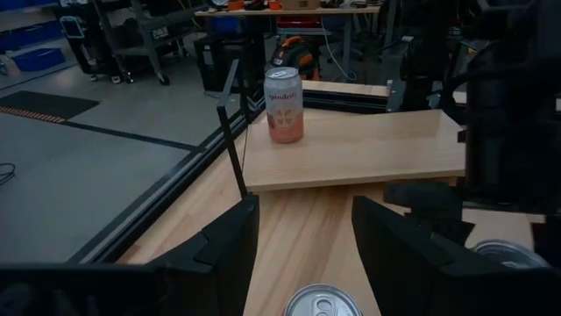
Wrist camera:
Prompt: how far do the fingers have to go forward to get to the pale peach can
Report lengths in metres.
Response: 0.373

Prompt: quick one: wrist camera frame, up or down for the fingers to point at the pale peach can
Response: up

Prompt: How far is the pale peach can laterally from where the fingertips are? Report lengths in metres.
Response: left: 0.010

